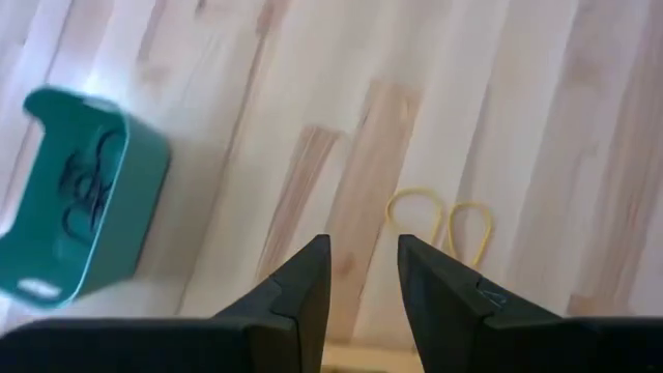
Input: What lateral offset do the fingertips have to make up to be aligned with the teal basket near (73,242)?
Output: I'd say 9.6 in to the left.
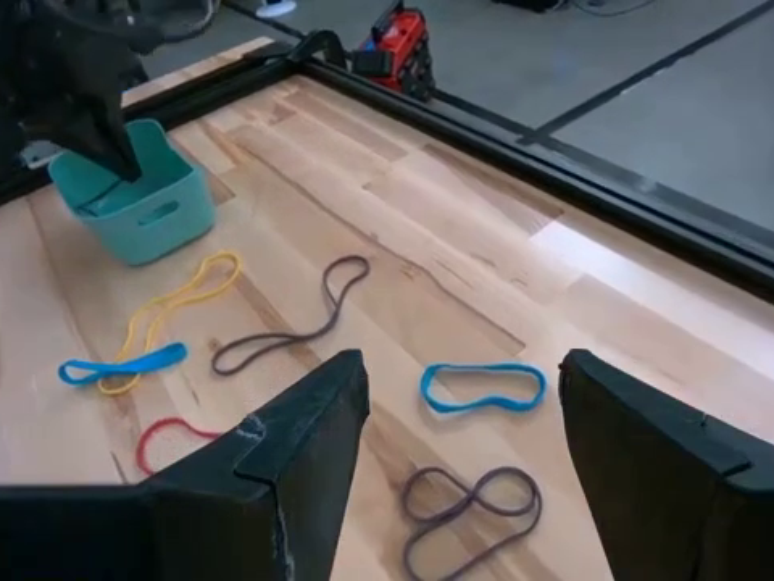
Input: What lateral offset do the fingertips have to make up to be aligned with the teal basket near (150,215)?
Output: I'd say 8.9 in to the left.
